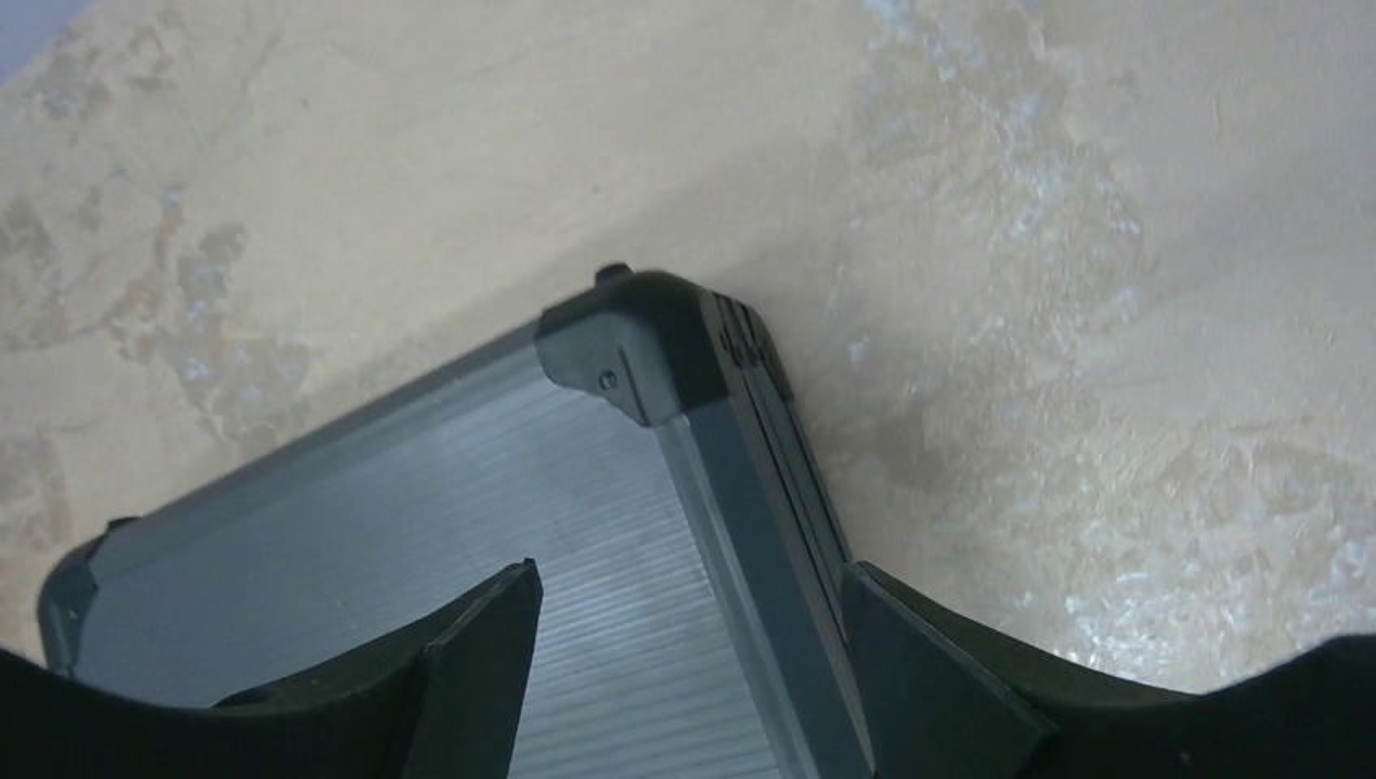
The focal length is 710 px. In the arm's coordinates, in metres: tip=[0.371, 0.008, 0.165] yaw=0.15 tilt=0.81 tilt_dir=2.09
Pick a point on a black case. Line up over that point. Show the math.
Black case: at (594, 450)
Going straight down, the gripper lands at: (763, 526)
Gap right in the picture ≈ -0.050 m
Gap up in the picture ≈ 0.021 m
Picture right, in the arm's axes = (cos(yaw), sin(yaw)) = (cos(0.15), sin(0.15)) = (0.989, 0.149)
Picture up, in the arm's axes = (-sin(yaw), cos(yaw)) = (-0.149, 0.989)
Move = gap right * picture right + gap up * picture up = -0.050 * (0.989, 0.149) + 0.021 * (-0.149, 0.989) = (-0.053, 0.013) m
Goal = tip + move = (0.371, 0.008) + (-0.053, 0.013) = (0.318, 0.021) m
Length of the move = sqrt((-0.053)^2 + 0.013^2) = 0.055 m
Already lined up (within 0.02 m)? 0.055 >= 0.02, so no
